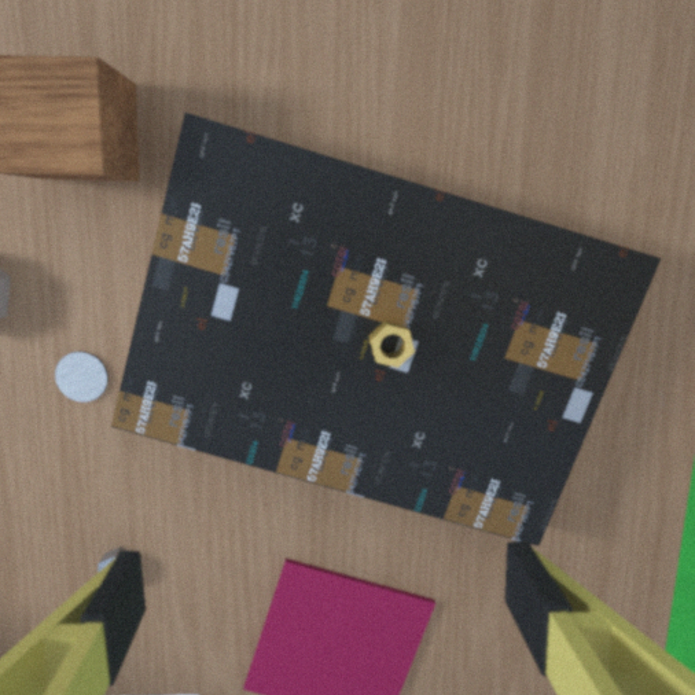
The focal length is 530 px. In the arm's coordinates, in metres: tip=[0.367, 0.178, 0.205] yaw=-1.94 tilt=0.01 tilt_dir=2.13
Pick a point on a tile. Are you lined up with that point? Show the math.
Tile: pixel (337, 639)
Going straight down, the gripper lands at: (321, 401)
Error right in the image ≈ 0.005 m
Error up in the image ≈ -0.135 m
Image right, in the arm's axes = (cos(yaw), sin(yaw)) = (cos(-1.94), sin(-1.94)) = (-0.361, -0.933)
Image up, in the arm's axes = (-sin(yaw), cos(yaw)) = (0.933, -0.361)
Move = error right * image right + error up * image up = 0.005 * (-0.361, -0.933) + (-0.135) * (0.933, -0.361) = (-0.128, 0.044) m
New position = tip + move = (0.367, 0.178) + (-0.128, 0.044) = (0.239, 0.222) m
Distance to move = sqrt((-0.128)^2 + 0.044^2) = 0.135 m
Lined up (within 0.02 m)? 0.135 >= 0.02, so no
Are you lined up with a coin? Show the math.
Coin: pixel (81, 377)
Going straight down, the gripper lands at: (321, 401)
Error right in the image ≈ -0.111 m
Error up in the image ≈ 0.007 m
Image right, in the arm's axes = (cos(yaw), sin(yaw)) = (cos(-1.94), sin(-1.94)) = (-0.361, -0.933)
Image up, in the arm's axes = (-sin(yaw), cos(yaw)) = (0.933, -0.361)
Move = error right * image right + error up * image up = -0.111 * (-0.361, -0.933) + 0.007 * (0.933, -0.361) = (0.047, 0.101) m
New position = tip + move = (0.367, 0.178) + (0.047, 0.101) = (0.414, 0.279) m
Distance to move = sqrt(0.047^2 + 0.101^2) = 0.111 m
Lined up (within 0.02 m)? 0.111 >= 0.02, so no
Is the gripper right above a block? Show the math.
Block: pixel (59, 118)
Going straight down, the gripper lands at: (321, 401)
Error right in the image ≈ -0.091 m
Error up in the image ≈ 0.115 m
Image right, in the arm's axes = (cos(yaw), sin(yaw)) = (cos(-1.94), sin(-1.94)) = (-0.361, -0.933)
Image up, in the arm's axes = (-sin(yaw), cos(yaw)) = (0.933, -0.361)
Move = error right * image right + error up * image up = -0.091 * (-0.361, -0.933) + 0.115 * (0.933, -0.361) = (0.140, 0.043) m
New position = tip + move = (0.367, 0.178) + (0.140, 0.043) = (0.507, 0.221) m
Distance to move = sqrt(0.140^2 + 0.043^2) = 0.146 m
Lined up (within 0.02 m)? 0.146 >= 0.02, so no
